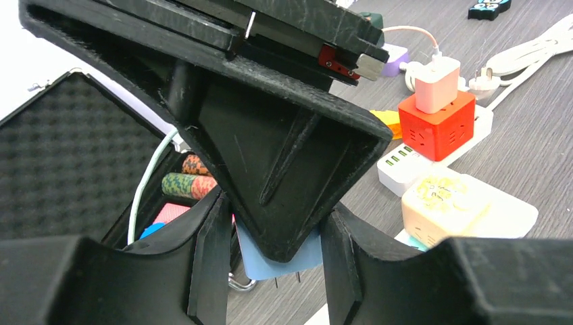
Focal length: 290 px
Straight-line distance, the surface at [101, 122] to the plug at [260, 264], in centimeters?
approx 45.2 cm

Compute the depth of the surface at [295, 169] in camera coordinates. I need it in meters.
Estimated at 0.103 m.

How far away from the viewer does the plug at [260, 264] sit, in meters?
About 0.146 m.

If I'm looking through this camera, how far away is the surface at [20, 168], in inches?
15.6 in from the camera.

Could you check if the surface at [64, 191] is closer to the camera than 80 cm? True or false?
True.

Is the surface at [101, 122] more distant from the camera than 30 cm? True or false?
True.

